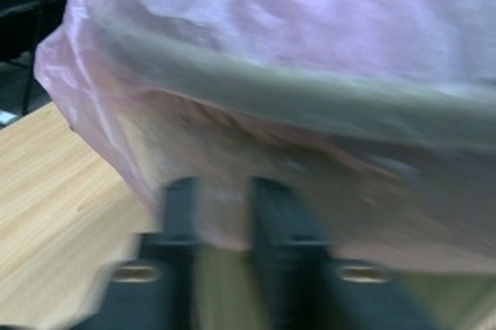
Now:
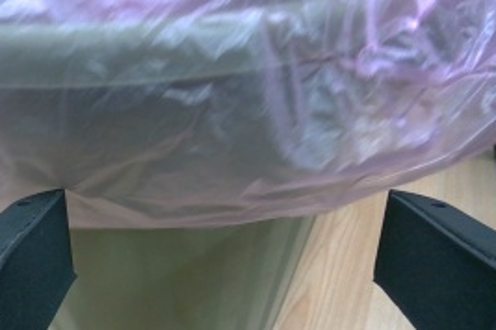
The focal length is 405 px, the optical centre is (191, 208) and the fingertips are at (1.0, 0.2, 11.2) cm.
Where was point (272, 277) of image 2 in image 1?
[477, 318]
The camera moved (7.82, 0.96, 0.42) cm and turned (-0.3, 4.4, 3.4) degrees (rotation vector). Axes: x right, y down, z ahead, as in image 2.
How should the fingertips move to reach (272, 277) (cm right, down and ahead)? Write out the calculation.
In image 1: (477, 318)
Lens distortion: small
With the camera's turn undone = (477, 318) rotated by (0.3, -4.4, -3.4) degrees = (438, 295)
Parallax in x = 438 - 272 = 166 px
Pixels from centre = 438 - 191 = 247 px
Depth = (focal length · move right - pixels from centre · move ahead) / parallax = (405 · 7.82 - 247 · 0.42) / 166 = (3167.1 - 103.74) / 166 = 3063.36 / 166 = 18.5 cm
Right of the camera = (x - centre x) · depth / focal length = (272 - 191) · 18.5 / 405 = 3.7 cm
Down from the camera = (y - centre y) · depth / focal length = (277 - 208) · 18.5 / 405 = 3.2 cm
Offset = (right, down, depth) - fingertips = (3.7, 3.2, 18.5) - (1.0, 0.2, 11.2) = (2.7, 3.0, 7.3) cm
Between the fingers? no
